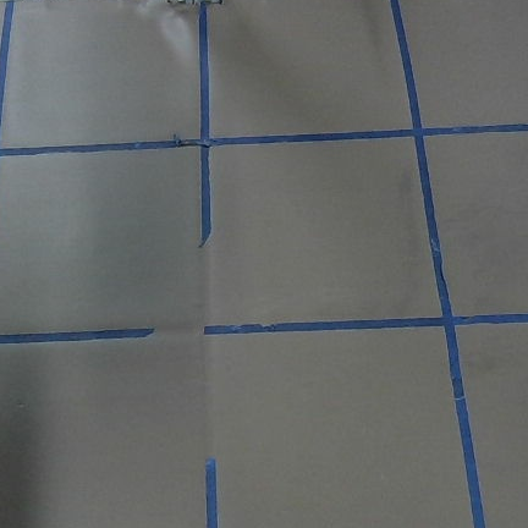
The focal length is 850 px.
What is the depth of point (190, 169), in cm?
96.6
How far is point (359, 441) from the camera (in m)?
0.83
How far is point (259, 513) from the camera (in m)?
0.80
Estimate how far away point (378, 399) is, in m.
0.84
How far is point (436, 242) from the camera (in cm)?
90.9
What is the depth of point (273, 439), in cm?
83.2
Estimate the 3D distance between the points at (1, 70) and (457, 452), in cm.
69.3
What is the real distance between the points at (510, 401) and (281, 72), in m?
0.47
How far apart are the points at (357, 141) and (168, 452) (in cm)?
42.2
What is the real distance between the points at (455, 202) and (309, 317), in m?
0.22
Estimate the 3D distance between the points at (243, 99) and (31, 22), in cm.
29.7
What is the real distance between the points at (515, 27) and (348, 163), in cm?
28.9
